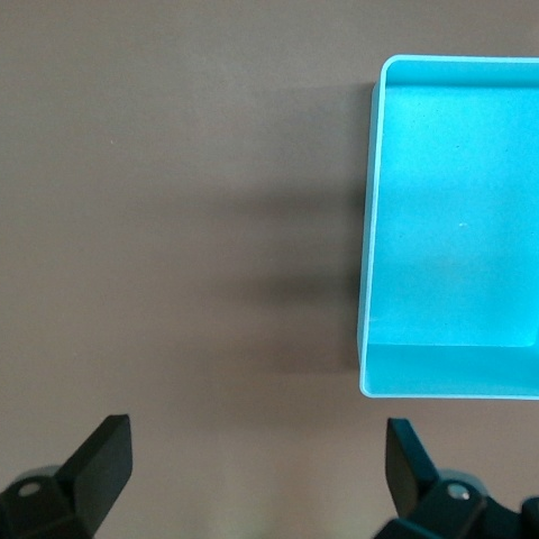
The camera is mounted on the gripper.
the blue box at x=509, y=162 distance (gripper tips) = 43.2 cm
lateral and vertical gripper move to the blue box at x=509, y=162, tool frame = 25.1 cm to the right / 14.2 cm up
